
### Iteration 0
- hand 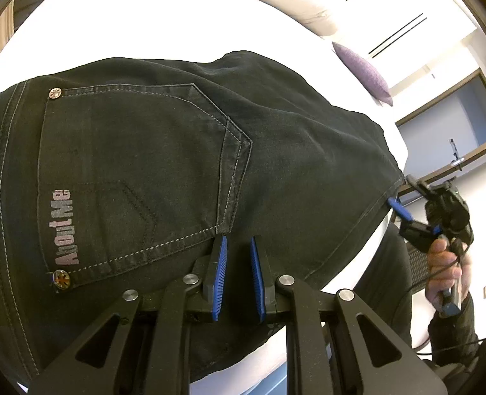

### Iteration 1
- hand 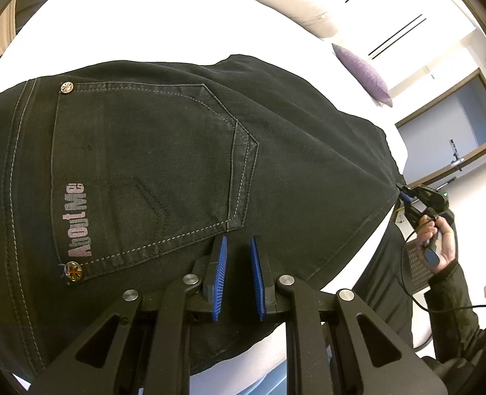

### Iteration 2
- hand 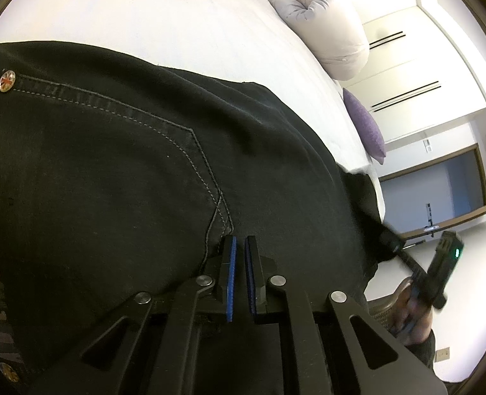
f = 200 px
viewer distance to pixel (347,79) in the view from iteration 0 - 0.57 m.
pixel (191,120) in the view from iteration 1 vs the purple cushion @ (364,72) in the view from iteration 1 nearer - Pixel (191,120) in the view from iteration 1.
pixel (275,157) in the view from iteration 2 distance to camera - 0.17 m.
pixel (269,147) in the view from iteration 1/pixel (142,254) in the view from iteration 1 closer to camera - Pixel (142,254) in the view from iteration 1.
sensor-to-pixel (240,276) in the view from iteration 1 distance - 0.12 m.
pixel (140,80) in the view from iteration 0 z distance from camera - 0.13 m.
